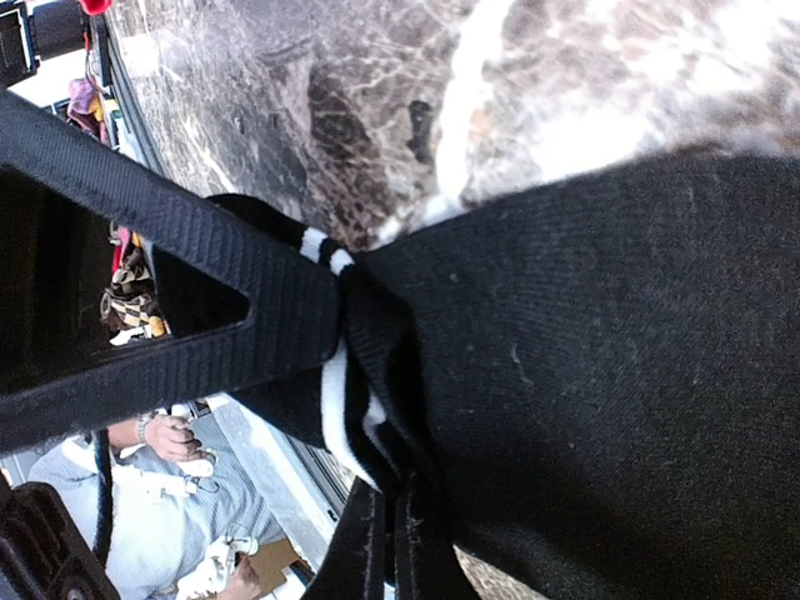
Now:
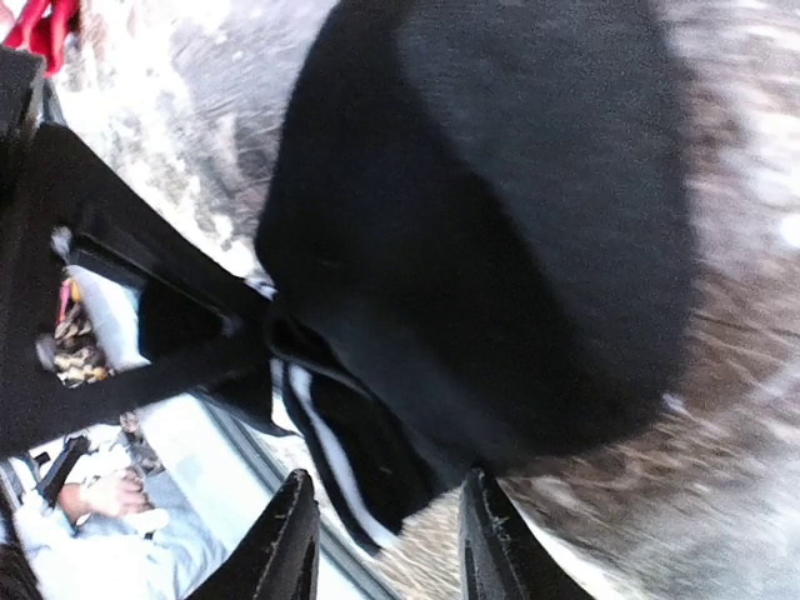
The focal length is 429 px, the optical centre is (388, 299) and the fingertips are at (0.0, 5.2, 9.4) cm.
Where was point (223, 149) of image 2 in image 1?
[290, 109]
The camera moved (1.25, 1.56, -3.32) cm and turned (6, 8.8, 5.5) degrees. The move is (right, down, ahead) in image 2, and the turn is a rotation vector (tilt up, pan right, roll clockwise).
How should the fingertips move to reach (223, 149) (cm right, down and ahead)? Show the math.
In image 1: (290, 109)
Lens distortion: too large to triangulate
Estimated depth ≈ 10.9 cm
Right of the camera ≈ -4.6 cm
Down from the camera ≈ -4.2 cm
From the fingertips = (right, down, depth) - fingertips = (-4.6, -4.2, 10.9) - (0.0, 5.2, 9.4) = (-4.6, -9.4, 1.5) cm
Would closing now pinch that exact spot? no
